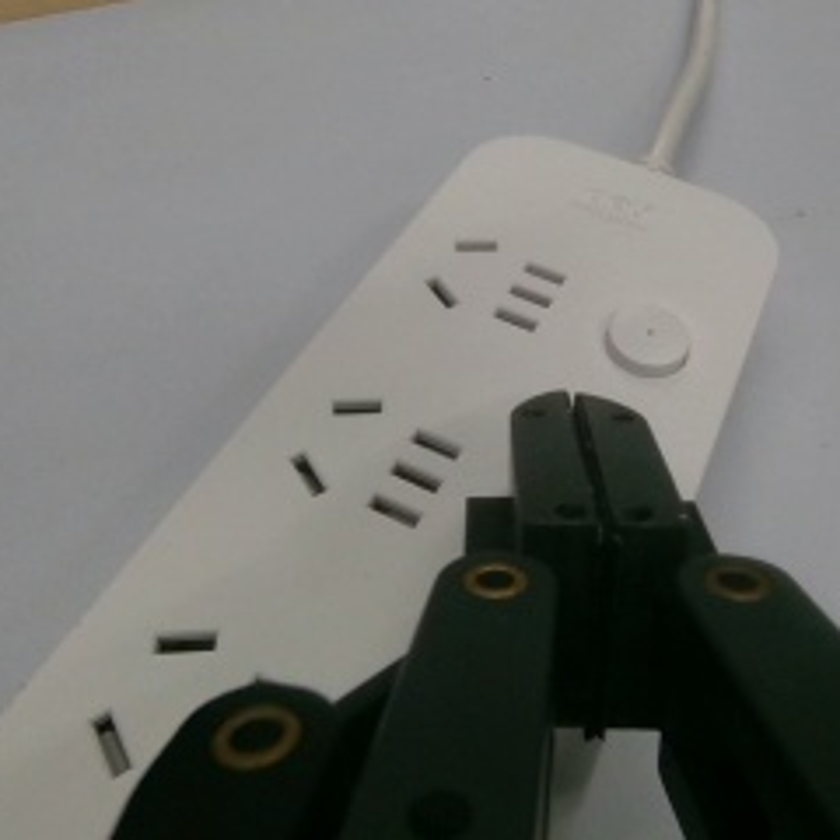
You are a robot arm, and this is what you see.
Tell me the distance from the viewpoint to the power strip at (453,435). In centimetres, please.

11.8 centimetres

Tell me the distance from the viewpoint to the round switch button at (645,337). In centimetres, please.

12.9 centimetres

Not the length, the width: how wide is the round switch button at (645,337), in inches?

0.5 inches

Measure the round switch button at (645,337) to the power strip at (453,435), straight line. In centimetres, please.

3.8 centimetres

